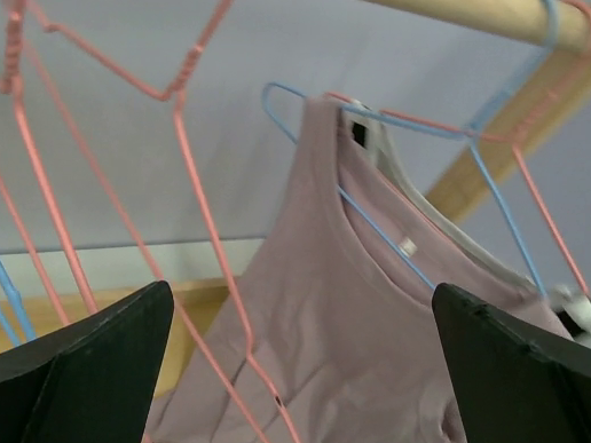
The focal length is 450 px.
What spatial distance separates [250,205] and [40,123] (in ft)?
1.106

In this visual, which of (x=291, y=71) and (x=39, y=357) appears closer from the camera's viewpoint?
(x=39, y=357)

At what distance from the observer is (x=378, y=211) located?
42.9 cm

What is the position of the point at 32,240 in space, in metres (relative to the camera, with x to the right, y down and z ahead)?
(-0.380, 0.028, 0.654)

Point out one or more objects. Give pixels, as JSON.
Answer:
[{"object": "blue hanger", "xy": [426, 129]}]

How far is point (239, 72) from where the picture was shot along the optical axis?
0.551 metres

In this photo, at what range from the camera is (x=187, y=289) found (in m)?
0.655

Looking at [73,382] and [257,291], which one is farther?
[257,291]

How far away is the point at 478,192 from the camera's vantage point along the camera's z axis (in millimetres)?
420

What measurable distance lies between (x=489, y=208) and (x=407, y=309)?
0.569 m

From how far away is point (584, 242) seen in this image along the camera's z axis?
2.370ft

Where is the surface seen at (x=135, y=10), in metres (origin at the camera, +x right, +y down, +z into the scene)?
(-0.159, -0.210, 0.455)

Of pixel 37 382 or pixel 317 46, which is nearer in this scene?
pixel 37 382

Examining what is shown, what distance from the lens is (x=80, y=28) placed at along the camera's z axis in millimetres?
450

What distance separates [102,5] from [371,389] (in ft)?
1.576

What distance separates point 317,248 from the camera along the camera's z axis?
474 mm

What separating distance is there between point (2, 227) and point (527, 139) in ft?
2.127

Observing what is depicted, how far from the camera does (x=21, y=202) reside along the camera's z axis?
59.4cm
